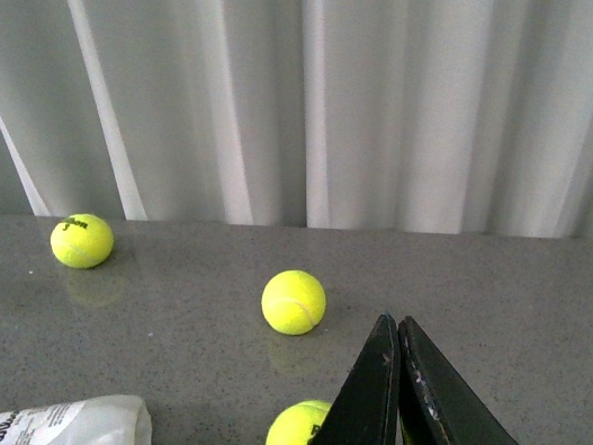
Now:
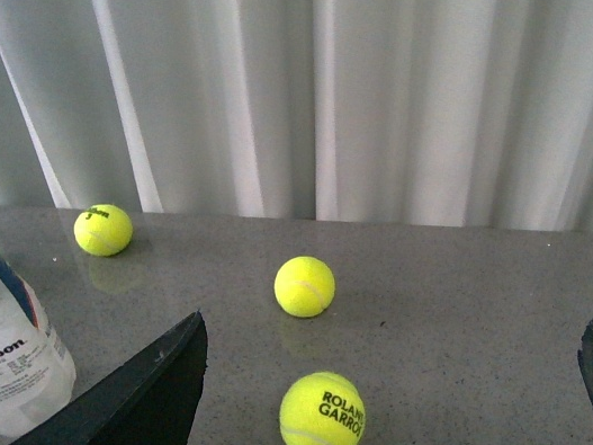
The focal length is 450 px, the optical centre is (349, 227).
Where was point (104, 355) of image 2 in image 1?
[79, 378]
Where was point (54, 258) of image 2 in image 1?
[30, 271]
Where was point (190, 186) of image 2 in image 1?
[175, 192]
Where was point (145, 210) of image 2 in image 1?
[128, 217]
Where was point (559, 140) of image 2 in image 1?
[559, 144]
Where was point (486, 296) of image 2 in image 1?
[484, 309]
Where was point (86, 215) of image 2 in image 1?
[63, 226]
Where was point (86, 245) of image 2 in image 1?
[63, 257]
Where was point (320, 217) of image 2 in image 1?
[311, 225]
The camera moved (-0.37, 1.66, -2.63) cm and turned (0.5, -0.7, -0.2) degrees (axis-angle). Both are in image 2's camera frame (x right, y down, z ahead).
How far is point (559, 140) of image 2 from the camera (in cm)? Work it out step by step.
Match in image 1: (559, 144)
Lens distortion: small
With the camera's turn undone = (559, 144) rotated by (-0.5, 0.7, 0.2) degrees = (566, 148)
Disparity in y = 148 - 140 = 8 px, too small to triangulate
Estimated depth ~ 62.5 cm
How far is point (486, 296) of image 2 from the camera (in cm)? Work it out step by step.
Match in image 1: (484, 309)
Lens distortion: small
With the camera's turn undone = (484, 309) rotated by (-0.5, 0.7, 0.2) degrees = (490, 314)
Disparity in y = 314 - 296 = 18 px
Pixels from centre = 314 - 227 = 87 px
Depth = (focal length * move down - pixels from centre * move ahead) / disparity = (450 * 1.66 - 87 * (-2.63)) / 18 = (747 - (-228.81)) / 18 = 975.81 / 18 = 54.2 cm
